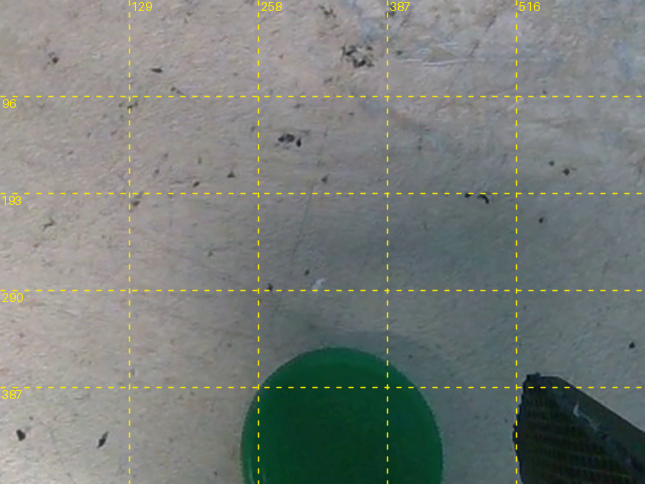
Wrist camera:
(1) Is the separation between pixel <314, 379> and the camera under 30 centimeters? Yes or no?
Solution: Yes
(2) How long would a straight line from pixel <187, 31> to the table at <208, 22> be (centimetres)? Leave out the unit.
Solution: 0.6
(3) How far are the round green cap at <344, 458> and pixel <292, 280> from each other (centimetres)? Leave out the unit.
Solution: 3.9
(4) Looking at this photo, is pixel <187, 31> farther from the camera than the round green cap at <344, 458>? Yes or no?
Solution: Yes
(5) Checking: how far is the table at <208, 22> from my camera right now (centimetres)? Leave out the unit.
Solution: 16.5
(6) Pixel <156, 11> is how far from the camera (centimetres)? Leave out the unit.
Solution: 16.6
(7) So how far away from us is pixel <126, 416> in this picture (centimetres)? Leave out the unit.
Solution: 15.1
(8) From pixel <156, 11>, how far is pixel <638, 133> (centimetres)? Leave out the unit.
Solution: 11.6
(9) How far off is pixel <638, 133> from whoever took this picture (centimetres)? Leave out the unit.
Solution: 16.4
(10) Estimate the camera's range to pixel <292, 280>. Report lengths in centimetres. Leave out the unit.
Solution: 15.6
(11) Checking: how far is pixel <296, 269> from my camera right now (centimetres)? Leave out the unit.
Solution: 15.7
